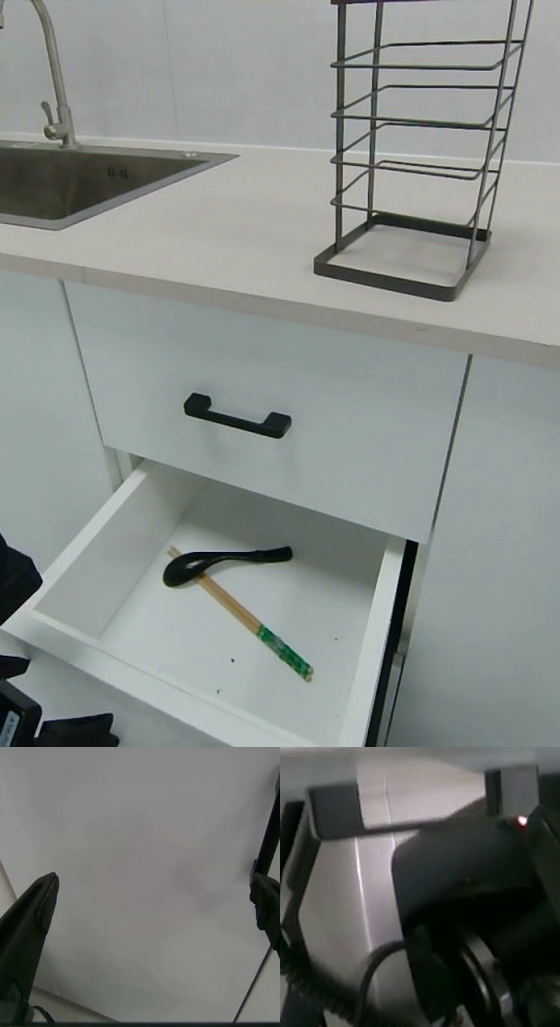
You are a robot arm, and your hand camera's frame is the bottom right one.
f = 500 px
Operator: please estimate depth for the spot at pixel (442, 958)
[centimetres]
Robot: 47.4 centimetres
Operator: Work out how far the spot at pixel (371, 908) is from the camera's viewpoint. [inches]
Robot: 16.5 inches
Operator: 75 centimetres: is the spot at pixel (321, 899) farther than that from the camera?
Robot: No
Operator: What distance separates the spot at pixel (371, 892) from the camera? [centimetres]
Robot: 41.8 centimetres
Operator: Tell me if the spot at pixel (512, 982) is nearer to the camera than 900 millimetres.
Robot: Yes
